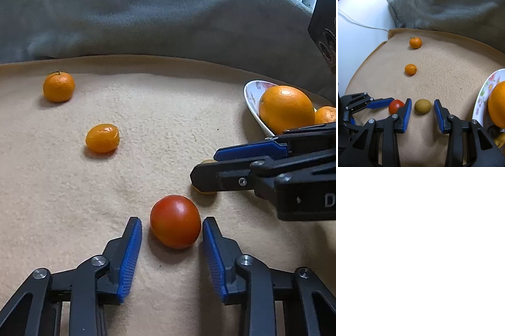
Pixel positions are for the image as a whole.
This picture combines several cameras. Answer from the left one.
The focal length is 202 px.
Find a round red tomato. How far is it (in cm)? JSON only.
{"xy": [175, 221], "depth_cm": 10.9}
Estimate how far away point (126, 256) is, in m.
0.085
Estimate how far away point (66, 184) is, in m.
0.134
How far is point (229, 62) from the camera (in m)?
0.278
